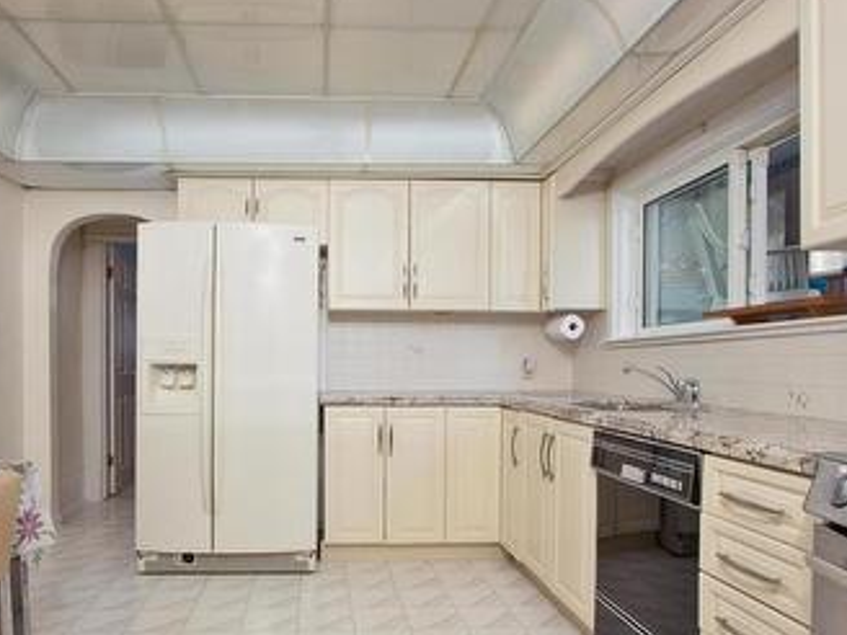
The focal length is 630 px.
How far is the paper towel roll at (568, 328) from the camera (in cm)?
359.2
